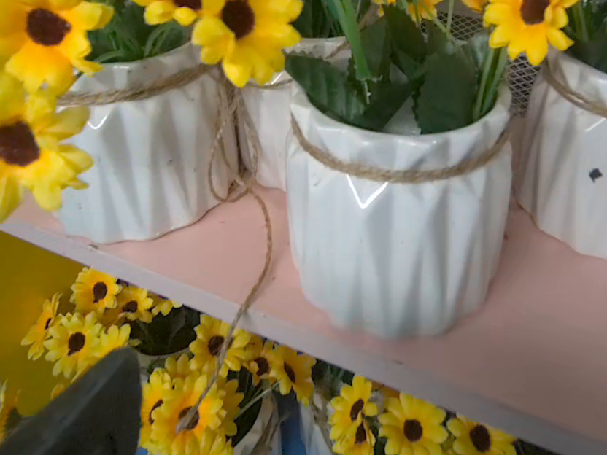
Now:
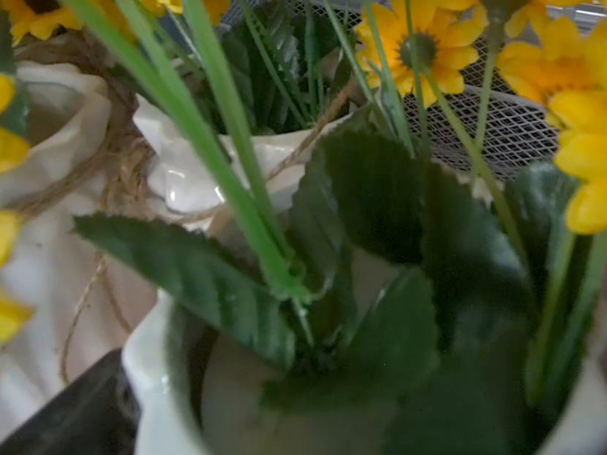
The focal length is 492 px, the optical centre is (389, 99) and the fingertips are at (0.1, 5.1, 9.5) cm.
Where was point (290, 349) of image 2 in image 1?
[361, 113]
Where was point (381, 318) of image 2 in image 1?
[405, 82]
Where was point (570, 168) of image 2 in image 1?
[490, 20]
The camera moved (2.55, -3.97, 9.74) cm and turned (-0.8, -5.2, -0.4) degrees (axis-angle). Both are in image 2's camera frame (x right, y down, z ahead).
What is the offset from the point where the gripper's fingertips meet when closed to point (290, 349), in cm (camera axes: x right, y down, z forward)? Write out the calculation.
Match in image 1: (361, 113)
Lens distortion: small
With the camera's turn undone = (361, 113) rotated by (0.8, 5.2, 0.4) degrees = (406, 106)
Disparity in y = 106 − 349 = -243 px
Pixels from centre = 106 − 99 = 7 px
Depth = (focal length × move down − pixels from centre × move ahead) / disparity = (492 × (-3.97) − 7 × 9.74) / (-243) = (-1953.24 − 68.18) / (-243) = -2021.42 / (-243) = 8.3 cm
Right of the camera ≈ -1.7 cm
Down from the camera ≈ 4.0 cm
From the fingertips = (right, down, depth) − fingertips = (-1.7, 4.0, 8.3) − (0.1, 5.1, 9.5) = (-1.8, -1.1, -1.2) cm
Would closing now pinch that exact spot? maybe
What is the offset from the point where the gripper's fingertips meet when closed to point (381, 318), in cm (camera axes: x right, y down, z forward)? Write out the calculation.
Match in image 1: (405, 82)
Lens distortion: small
With the camera's turn undone = (405, 82) rotated by (0.8, 5.2, 0.4) degrees = (450, 75)
Disparity in y = 75 − 318 = -243 px
Pixels from centre = 75 − 99 = -24 px
Depth = (focal length × move down − pixels from centre × move ahead) / disparity = (492 × (-3.97) − (-24) × 9.74) / (-243) = (-1953.24 − (-233.76)) / (-243) = -1719.48 / (-243) = 7.1 cm
Right of the camera ≈ -0.1 cm
Down from the camera ≈ 3.0 cm
From the fingertips = (right, down, depth) − fingertips = (-0.1, 3.0, 7.1) − (0.1, 5.1, 9.5) = (-0.2, -2.1, -2.4) cm
Would closing now pinch that exact spot? no
